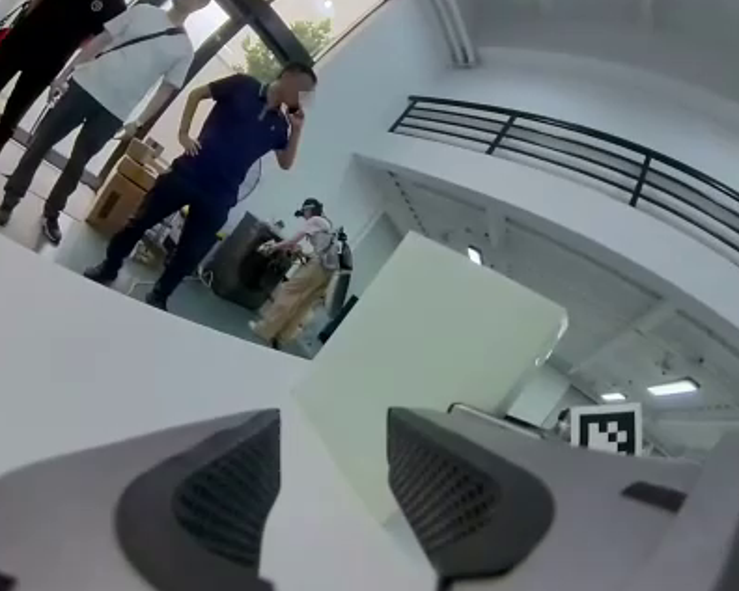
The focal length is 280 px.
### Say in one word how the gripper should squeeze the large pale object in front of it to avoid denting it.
Gently

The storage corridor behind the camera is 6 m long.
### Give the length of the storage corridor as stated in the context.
6 m long

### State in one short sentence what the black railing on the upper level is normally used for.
It keeps people from falling off the upper level.

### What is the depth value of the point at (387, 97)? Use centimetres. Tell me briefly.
Close to 332 cm.

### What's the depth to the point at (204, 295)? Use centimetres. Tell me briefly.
About 225 cm from the camera.

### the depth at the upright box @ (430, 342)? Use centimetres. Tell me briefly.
Depth: 34 cm.

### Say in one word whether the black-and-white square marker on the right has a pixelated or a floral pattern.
Pixelated

